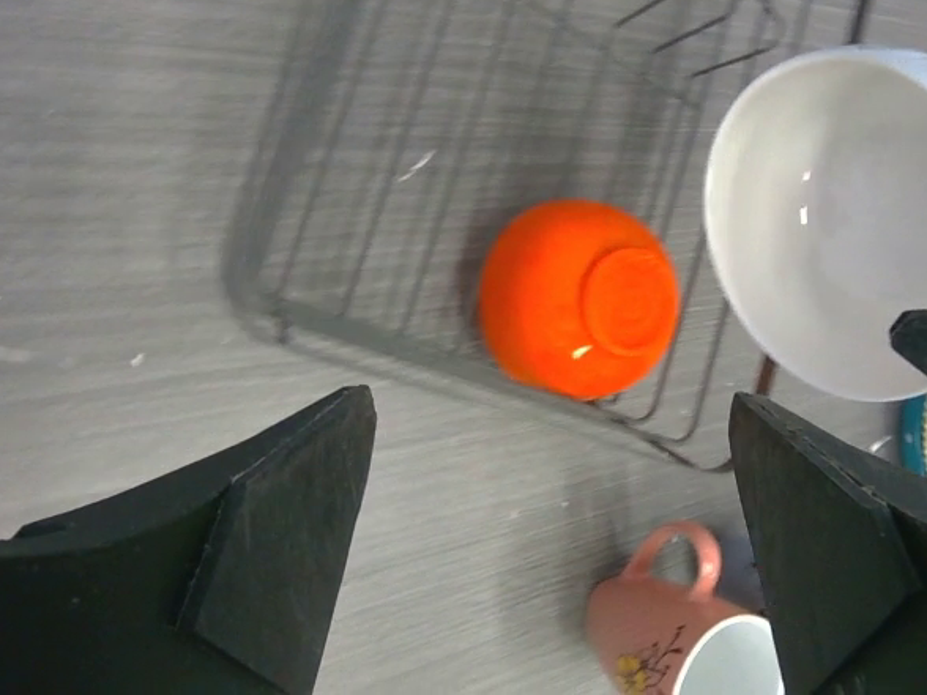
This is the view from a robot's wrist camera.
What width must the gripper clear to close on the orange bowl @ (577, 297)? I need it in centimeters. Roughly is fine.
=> roughly 10 cm
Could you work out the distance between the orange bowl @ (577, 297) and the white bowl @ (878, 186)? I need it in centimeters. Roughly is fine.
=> roughly 14 cm
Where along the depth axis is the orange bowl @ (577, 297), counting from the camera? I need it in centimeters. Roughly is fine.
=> roughly 32 cm
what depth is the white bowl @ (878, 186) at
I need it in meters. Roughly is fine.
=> roughly 0.23 m
